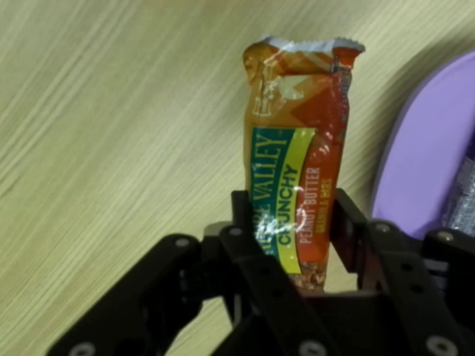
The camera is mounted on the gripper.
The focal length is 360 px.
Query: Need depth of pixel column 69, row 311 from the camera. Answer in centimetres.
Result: Around 36.1 centimetres
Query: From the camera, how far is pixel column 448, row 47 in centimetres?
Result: Around 26.0 centimetres
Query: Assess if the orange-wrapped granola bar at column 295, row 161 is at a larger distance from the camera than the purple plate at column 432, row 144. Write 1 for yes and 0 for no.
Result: 0
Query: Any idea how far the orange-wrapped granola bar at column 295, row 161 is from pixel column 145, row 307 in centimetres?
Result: Around 8.0 centimetres
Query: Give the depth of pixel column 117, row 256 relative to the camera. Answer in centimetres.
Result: Around 33.2 centimetres
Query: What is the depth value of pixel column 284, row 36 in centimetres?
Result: Around 25.1 centimetres
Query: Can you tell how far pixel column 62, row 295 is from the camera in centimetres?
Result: Around 35.1 centimetres
